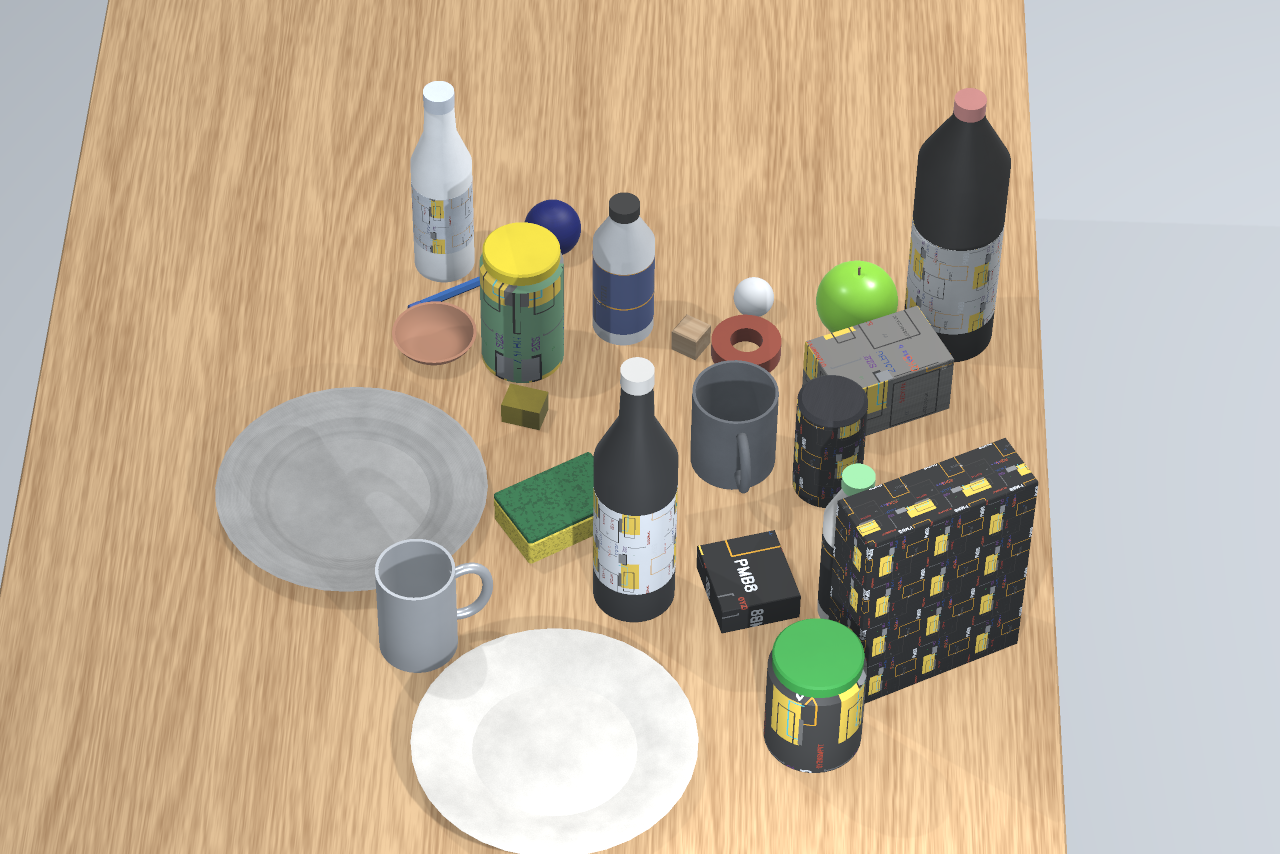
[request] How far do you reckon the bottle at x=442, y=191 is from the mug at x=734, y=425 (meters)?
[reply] 0.39m.
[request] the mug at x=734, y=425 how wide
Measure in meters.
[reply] 0.08m.
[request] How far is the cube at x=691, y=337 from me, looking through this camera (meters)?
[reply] 3.83m.
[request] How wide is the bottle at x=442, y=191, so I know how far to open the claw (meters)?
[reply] 0.06m.
